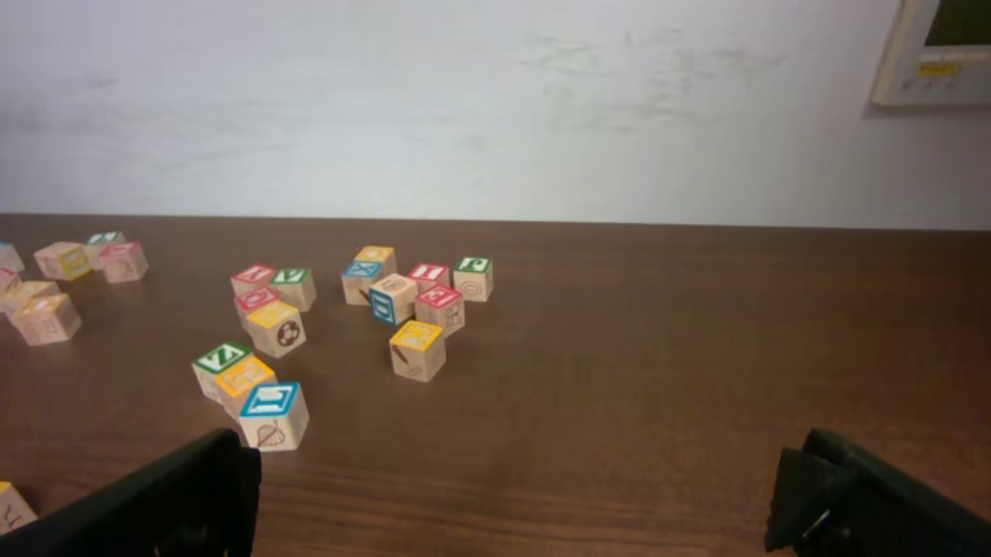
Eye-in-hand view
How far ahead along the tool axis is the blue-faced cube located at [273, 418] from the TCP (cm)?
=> 16.7cm.
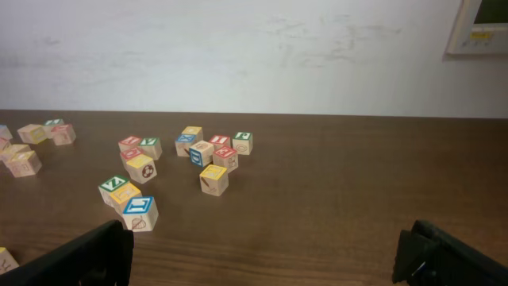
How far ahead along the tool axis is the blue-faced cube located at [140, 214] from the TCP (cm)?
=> 16.7cm.
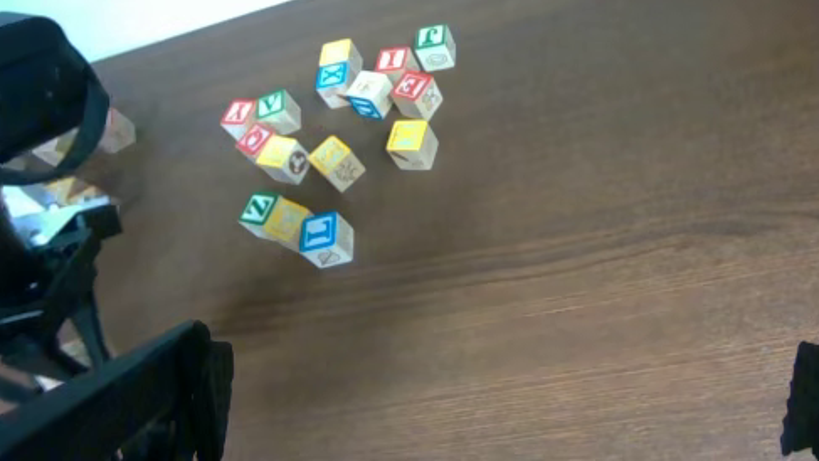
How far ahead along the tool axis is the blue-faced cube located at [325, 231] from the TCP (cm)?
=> 28.5cm.
